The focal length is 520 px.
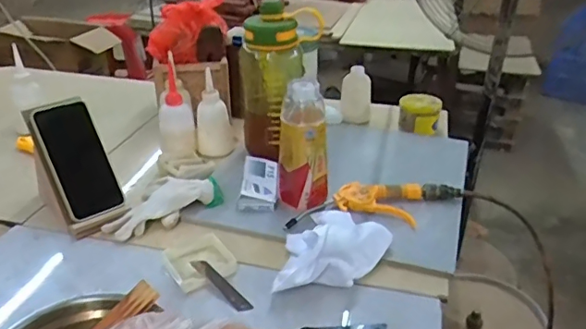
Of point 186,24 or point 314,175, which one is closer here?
point 314,175

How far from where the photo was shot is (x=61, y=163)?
28.84 inches

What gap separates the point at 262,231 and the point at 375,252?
6.79 inches

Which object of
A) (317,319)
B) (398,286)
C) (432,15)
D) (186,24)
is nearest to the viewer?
(317,319)

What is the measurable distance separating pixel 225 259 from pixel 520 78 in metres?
2.400

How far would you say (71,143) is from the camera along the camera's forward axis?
2.429 feet

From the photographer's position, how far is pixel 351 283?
0.631 metres

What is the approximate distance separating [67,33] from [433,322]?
7.780ft

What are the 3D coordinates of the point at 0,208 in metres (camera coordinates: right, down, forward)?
(-0.458, 0.069, 0.809)

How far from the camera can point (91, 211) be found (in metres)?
0.737

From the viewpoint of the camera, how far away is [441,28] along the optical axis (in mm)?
1317

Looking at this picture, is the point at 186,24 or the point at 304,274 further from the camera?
the point at 186,24

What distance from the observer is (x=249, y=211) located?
76.5 centimetres

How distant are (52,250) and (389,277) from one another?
453 mm

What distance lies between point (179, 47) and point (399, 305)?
62.5cm

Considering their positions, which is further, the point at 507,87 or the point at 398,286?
the point at 507,87

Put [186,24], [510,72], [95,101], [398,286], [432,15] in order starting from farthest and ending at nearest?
[510,72] → [432,15] → [95,101] → [186,24] → [398,286]

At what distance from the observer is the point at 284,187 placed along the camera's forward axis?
0.797 metres

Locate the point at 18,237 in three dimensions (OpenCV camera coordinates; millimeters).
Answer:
(-381, 101, 718)

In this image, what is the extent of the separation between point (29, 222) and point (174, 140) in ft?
0.880

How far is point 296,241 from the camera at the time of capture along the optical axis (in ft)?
2.238

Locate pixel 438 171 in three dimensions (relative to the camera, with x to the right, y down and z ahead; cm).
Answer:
(26.4, 1.3, 93.8)

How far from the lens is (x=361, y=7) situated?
228.5 cm
